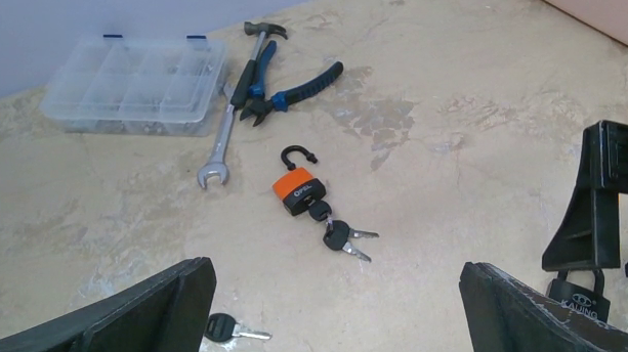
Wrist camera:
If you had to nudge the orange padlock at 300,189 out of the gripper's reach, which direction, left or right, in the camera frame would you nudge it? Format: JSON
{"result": "left"}
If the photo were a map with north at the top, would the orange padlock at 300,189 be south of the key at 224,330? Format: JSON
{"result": "no"}
